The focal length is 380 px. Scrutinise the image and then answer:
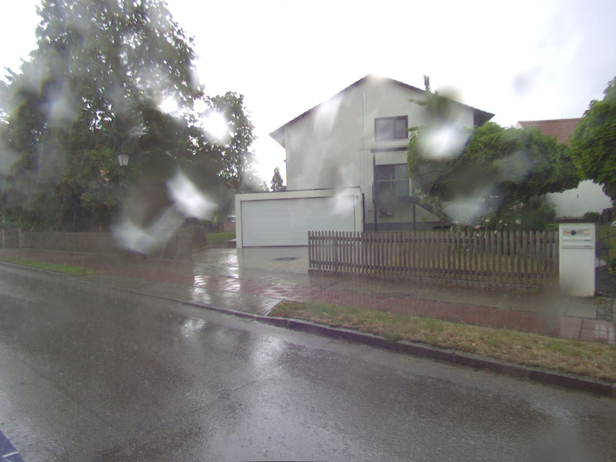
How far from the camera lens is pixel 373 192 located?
2327 centimetres

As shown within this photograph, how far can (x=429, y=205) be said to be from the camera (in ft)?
70.0

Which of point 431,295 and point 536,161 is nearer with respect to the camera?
point 431,295

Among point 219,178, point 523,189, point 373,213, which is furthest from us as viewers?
point 373,213

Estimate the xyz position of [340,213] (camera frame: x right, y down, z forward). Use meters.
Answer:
(1.47, -0.79, 17.83)

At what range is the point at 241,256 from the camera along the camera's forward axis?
18468 mm

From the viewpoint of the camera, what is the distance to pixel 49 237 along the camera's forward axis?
2176cm

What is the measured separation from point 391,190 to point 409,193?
1031 millimetres

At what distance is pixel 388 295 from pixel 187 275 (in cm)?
593

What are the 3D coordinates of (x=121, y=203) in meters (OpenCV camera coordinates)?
(-9.39, -1.34, 18.77)

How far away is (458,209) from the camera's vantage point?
892 inches

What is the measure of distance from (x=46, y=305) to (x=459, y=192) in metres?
11.3

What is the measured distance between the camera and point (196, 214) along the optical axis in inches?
1663

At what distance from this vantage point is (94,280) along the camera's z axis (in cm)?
1093

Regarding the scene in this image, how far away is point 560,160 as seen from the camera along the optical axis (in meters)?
12.0

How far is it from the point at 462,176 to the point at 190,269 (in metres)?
8.98

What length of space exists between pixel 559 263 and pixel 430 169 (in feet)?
17.8

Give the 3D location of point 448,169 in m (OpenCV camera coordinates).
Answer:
(4.11, -1.76, 11.59)

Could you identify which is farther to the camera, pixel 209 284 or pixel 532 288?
pixel 209 284

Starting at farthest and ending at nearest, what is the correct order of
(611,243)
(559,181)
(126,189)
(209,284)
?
(126,189) → (559,181) → (209,284) → (611,243)

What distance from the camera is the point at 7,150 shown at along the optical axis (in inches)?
879

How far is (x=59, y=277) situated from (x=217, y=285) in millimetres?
6269
